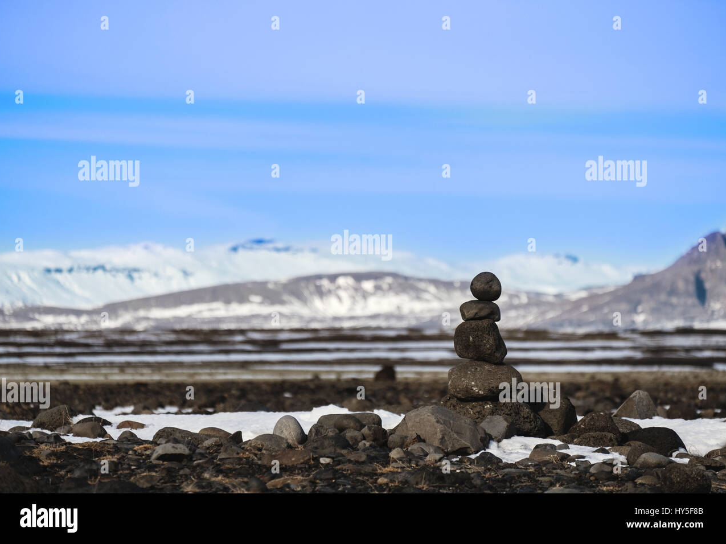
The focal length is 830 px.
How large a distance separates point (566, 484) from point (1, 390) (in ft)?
75.7

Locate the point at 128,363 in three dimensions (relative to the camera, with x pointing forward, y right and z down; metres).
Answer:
(61.10, -17.29, 6.74)

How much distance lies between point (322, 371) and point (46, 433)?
34.7 metres

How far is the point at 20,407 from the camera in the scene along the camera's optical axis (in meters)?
23.7

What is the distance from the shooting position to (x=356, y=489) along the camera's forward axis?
40.7ft

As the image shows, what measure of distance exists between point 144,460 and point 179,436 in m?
1.75

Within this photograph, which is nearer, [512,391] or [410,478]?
[410,478]

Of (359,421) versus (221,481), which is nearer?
(221,481)

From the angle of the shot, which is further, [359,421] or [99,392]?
[99,392]

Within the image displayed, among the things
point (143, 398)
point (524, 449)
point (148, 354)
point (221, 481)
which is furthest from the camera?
point (148, 354)

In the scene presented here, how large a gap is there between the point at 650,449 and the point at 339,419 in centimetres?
605

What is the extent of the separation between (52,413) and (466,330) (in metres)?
9.22

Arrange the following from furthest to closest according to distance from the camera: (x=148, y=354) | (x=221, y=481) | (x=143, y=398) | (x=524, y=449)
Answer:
1. (x=148, y=354)
2. (x=143, y=398)
3. (x=524, y=449)
4. (x=221, y=481)

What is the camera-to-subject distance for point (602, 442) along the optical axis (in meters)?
16.1

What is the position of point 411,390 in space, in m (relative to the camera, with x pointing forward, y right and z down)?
(36.25, 2.12, 5.19)

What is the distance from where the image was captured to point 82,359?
68.1m

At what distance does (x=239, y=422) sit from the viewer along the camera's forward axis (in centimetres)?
1907

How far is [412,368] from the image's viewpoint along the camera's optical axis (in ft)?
180

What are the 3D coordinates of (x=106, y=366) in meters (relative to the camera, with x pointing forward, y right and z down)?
(56.53, -17.48, 6.47)

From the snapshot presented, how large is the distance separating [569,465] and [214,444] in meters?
6.33

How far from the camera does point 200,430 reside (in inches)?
662

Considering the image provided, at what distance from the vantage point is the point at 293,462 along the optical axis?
13.8 m

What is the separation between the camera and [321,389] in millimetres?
36465
